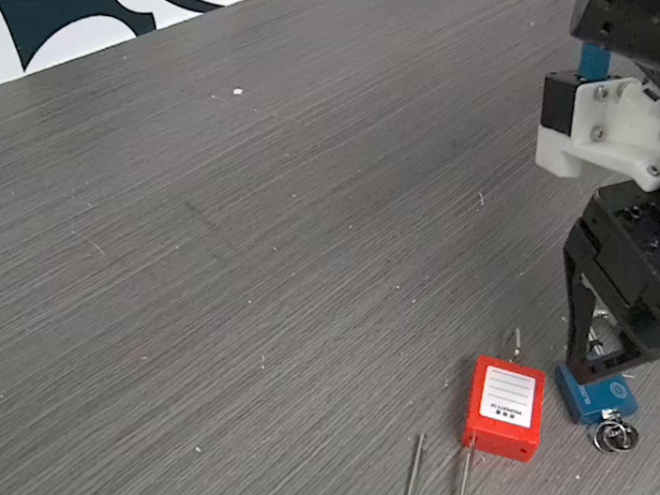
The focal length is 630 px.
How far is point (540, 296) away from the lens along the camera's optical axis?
15.76 inches

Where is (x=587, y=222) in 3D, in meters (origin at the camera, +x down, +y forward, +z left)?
(-0.010, 0.272, -0.116)

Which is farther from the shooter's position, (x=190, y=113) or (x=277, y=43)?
(x=277, y=43)

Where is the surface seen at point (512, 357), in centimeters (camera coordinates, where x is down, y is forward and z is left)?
(6.3, 36.5, -11.2)

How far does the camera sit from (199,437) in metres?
0.328

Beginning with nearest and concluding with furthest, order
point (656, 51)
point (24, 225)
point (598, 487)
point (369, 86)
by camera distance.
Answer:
point (656, 51)
point (598, 487)
point (24, 225)
point (369, 86)

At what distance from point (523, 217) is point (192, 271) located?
0.764 ft

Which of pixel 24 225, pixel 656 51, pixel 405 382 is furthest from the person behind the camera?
pixel 24 225

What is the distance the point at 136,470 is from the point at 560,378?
235 mm

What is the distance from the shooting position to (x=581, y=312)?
11.86 inches

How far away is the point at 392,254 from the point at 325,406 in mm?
120

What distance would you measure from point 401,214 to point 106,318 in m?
0.202

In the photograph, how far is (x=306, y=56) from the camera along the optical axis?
58.1 cm

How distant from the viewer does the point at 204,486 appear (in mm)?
310

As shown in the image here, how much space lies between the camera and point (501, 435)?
12.13 inches

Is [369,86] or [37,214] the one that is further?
[369,86]

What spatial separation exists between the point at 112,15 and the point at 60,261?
0.267 metres

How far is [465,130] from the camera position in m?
0.520

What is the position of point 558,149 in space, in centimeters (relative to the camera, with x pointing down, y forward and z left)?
(-4.7, 32.5, -12.1)

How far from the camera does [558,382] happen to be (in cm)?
34.9

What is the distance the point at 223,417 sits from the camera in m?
0.336

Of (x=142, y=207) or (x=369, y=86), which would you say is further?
(x=369, y=86)

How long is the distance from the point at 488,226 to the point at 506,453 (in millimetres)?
172
